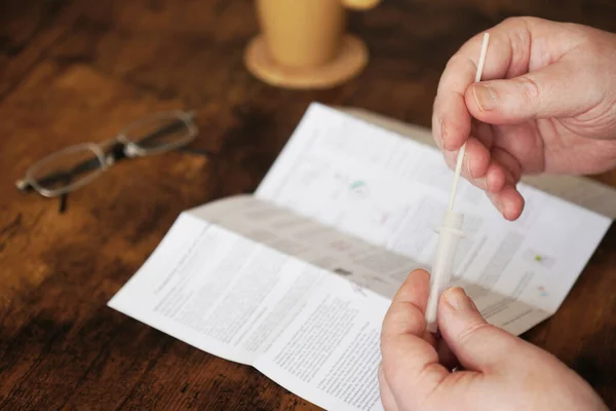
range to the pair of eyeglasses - 80.5 cm
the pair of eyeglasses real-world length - 13.0 cm
